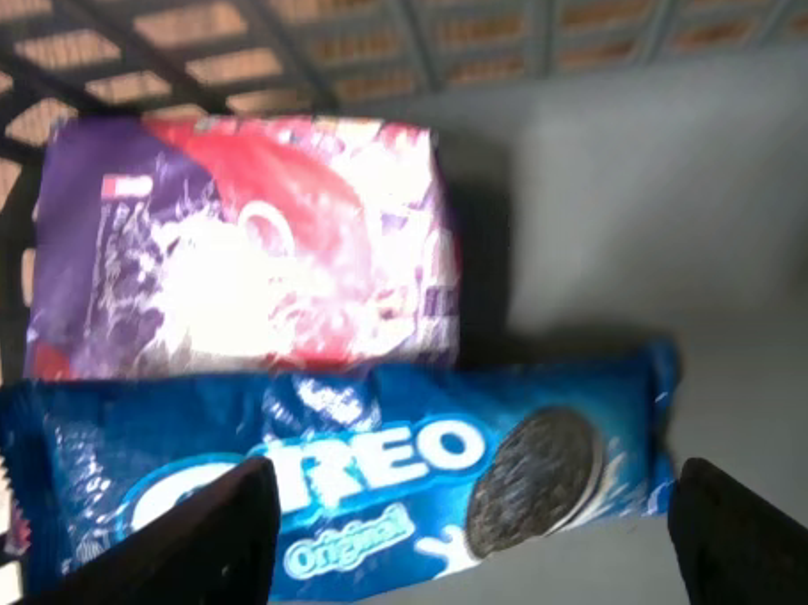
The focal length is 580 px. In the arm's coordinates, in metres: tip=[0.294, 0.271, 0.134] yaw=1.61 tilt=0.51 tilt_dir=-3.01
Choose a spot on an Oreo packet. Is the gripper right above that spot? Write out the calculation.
Oreo packet: pixel (441, 463)
Spot straight below the gripper: (478, 425)
Gap right in the image ≈ -0.009 m
Gap up in the image ≈ -0.011 m
Image right, in the arm's axes = (cos(yaw), sin(yaw)) = (cos(1.61), sin(1.61)) = (-0.039, 0.999)
Image up, in the arm's axes = (-sin(yaw), cos(yaw)) = (-0.999, -0.039)
Move = gap right * image right + gap up * image up = -0.009 * (-0.039, 0.999) + (-0.011) * (-0.999, -0.039) = (0.011, -0.009) m
New position = tip + move = (0.294, 0.271) + (0.011, -0.009) = (0.305, 0.262) m
Length of the move = sqrt(0.011^2 + (-0.009)^2) = 0.014 m
Lined up (within 0.02 m)? 0.014 < 0.02, so yes
